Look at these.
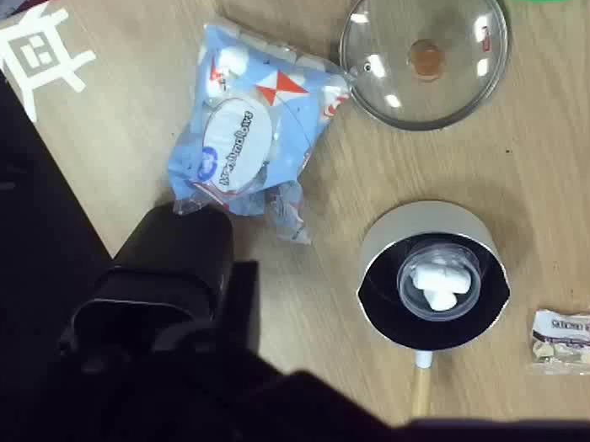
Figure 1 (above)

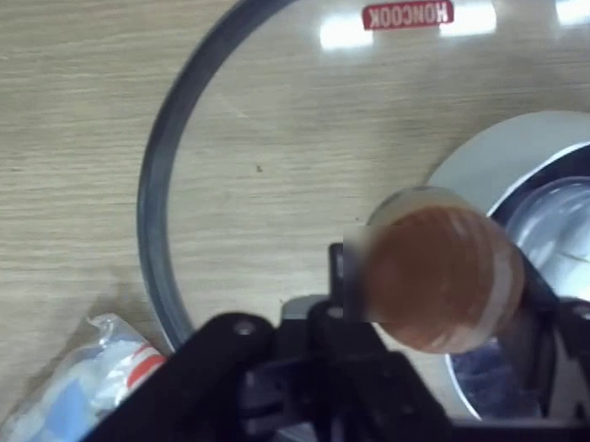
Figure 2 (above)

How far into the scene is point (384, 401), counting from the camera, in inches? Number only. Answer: 3.6
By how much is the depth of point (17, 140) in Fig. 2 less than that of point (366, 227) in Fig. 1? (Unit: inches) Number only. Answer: 17.3
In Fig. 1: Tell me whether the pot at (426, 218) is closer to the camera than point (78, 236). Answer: yes
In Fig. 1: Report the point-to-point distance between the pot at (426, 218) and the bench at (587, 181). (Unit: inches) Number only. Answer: 7.8
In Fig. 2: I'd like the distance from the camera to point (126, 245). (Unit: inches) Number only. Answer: 13.0
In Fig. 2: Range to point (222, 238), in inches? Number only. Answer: 13.2
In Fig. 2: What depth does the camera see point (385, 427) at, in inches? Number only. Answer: 3.4
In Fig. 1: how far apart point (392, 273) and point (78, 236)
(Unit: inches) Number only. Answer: 45.9
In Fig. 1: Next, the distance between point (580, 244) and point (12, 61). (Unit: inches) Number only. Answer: 27.3
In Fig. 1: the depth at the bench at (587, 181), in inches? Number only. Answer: 27.6
